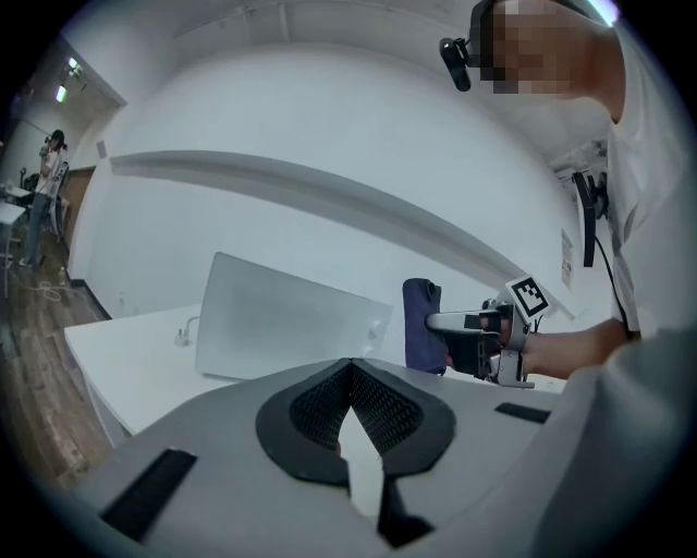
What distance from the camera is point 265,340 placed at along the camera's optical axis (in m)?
0.30

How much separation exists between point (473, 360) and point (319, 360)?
0.32m

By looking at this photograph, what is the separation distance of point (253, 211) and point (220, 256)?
2.396 ft

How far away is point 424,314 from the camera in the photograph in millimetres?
231

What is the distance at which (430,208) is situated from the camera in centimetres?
73.7

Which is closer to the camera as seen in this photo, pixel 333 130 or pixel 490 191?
pixel 333 130

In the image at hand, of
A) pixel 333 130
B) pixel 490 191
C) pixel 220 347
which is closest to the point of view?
pixel 220 347

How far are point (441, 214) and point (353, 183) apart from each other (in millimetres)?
469

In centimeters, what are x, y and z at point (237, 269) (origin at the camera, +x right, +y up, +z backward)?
(-20.3, 1.6, -26.5)

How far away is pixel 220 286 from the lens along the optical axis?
25.1cm

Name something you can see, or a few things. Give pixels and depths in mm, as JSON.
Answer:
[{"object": "cloth", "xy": [424, 339], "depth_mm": 218}, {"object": "microwave", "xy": [290, 322], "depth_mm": 327}]

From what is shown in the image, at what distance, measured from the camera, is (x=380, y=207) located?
87.2 cm

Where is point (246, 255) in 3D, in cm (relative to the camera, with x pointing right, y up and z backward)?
(-56.2, 12.6, -81.0)

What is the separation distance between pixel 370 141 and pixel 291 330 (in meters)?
0.94

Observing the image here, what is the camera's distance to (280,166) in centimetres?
71.5

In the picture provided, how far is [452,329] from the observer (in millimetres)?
203

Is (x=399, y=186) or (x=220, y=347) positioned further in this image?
(x=399, y=186)

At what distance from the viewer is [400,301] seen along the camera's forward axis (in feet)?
2.96
